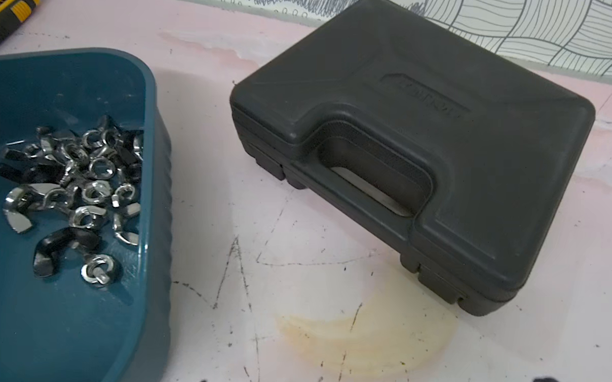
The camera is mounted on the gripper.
**Depth reading at the black hard-shell case near (413, 134)? I need it in centimetres. Format: JSON**
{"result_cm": 22.5}

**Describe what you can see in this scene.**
A closed black plastic case with a handle sits on a pale, stained surface with dark scratch-like lines. To its left is a blue-green bin holding a pile of silver and black wing nuts. Behind the case is a white surface with a dark line pattern.

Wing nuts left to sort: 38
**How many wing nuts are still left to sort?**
There are 38 wing nuts left to sort.

**what depth is pixel (305, 7) at
I need it in centimetres. Format: JSON**
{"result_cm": 43.3}

**Pixel (65, 296) and pixel (413, 264): which one is nearer to the camera? Format: JSON**
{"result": "pixel (413, 264)"}

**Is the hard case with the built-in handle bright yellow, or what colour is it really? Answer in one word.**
Black

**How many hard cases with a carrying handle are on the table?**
There is one hard case with a carrying handle.

